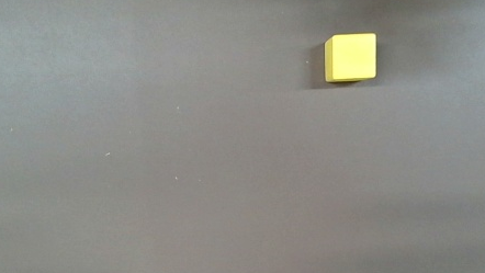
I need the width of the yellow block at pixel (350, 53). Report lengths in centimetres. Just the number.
5.7

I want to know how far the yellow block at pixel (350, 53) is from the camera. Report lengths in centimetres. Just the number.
48.4

